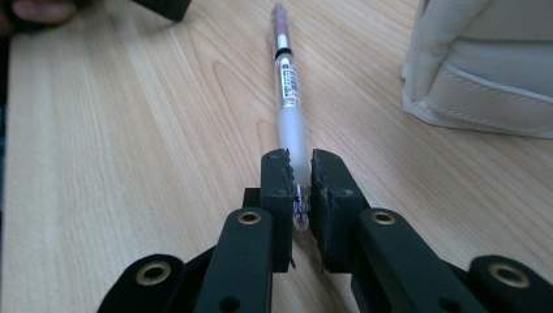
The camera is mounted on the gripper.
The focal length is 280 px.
camera-to-point (x=176, y=198) distance: 125 mm
range point (x=16, y=193) to point (x=418, y=94): 195 mm
point (x=418, y=94) camera range: 121 mm
